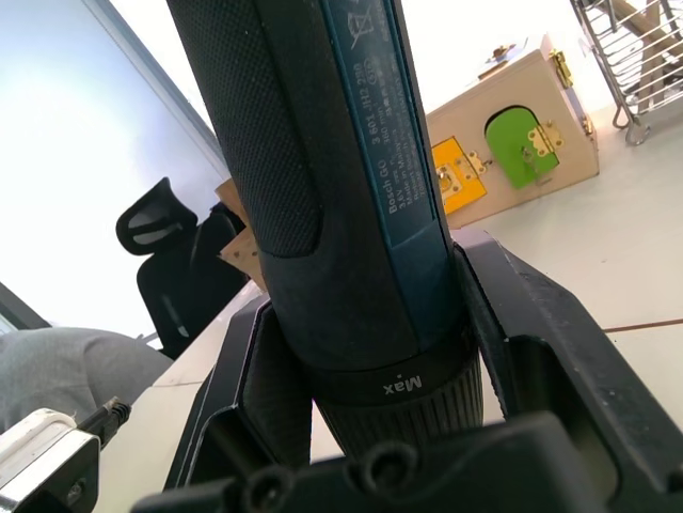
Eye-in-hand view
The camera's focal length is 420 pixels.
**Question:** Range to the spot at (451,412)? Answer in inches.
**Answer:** 3.1 in

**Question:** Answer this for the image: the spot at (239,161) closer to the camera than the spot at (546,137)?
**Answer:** yes

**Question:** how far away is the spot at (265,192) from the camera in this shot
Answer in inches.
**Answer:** 2.5 in

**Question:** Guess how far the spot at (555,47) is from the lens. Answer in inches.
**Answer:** 15.7 in

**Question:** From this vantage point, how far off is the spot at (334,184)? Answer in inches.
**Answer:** 2.4 in

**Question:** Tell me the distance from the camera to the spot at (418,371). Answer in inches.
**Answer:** 2.9 in

